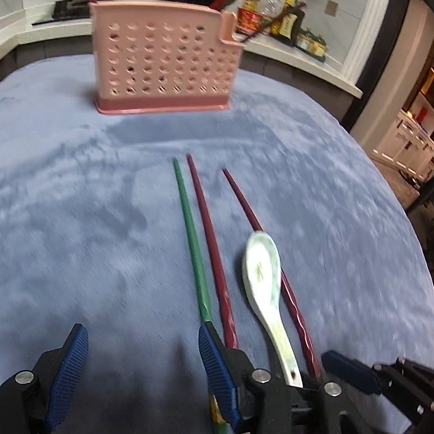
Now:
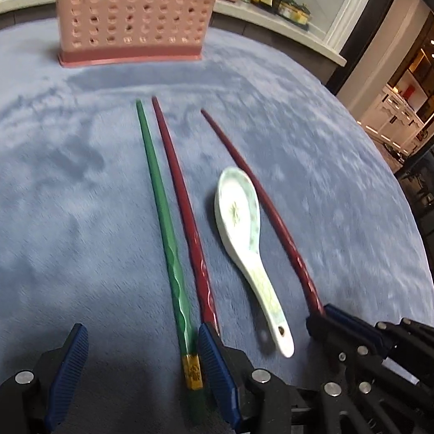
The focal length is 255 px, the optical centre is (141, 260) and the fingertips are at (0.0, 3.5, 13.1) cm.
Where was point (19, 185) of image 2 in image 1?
[69, 239]
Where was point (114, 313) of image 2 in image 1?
[156, 359]
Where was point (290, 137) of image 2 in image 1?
[310, 190]
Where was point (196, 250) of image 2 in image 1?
[226, 305]
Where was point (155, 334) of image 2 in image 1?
[188, 377]
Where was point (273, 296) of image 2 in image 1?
[288, 345]
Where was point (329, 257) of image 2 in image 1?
[339, 307]
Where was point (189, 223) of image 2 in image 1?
[220, 281]
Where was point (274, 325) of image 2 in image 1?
[287, 370]
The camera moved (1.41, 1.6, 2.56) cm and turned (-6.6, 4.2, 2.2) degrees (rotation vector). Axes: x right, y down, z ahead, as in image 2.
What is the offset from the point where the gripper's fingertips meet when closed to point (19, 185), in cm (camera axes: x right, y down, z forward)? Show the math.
Same point in image 1: (69, 239)
Lens distortion: too large to triangulate
Depth ≈ 14.9 cm
Right of the camera ≈ -8.0 cm
Down from the camera ≈ -4.9 cm
From the fingertips = (right, down, depth) - fingertips = (-8.0, -4.9, 14.9) - (0.0, 3.5, 13.1) = (-8.0, -8.4, 1.8) cm
Between the fingers? no
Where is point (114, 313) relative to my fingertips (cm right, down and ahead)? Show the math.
Same point in image 1: (156, 359)
Lens distortion: small
Corrected for the turn = (156, 359) rotated by (6.6, -4.2, -2.2) degrees = (140, 326)
Disparity in x = 140 - 114 = 26 px
Pixels from centre = 140 - 141 = -1 px
Depth = (focal length × move right - pixels from centre × move ahead) / disparity = (255 × 1.41 - (-1) × 2.56) / 26 = (359.55 - (-2.56)) / 26 = 362.11 / 26 = 13.9 cm
Right of the camera = (x - centre x) × depth / focal length = (114 - 141) × 13.9 / 255 = -1.5 cm
Down from the camera = (y - centre y) × depth / focal length = (313 - 260) × 13.9 / 255 = 2.9 cm
From the fingertips = (right, down, depth) - fingertips = (-1.5, 2.9, 13.9) - (0.0, 3.5, 13.1) = (-1.5, -0.6, 0.8) cm
Between the fingers? maybe
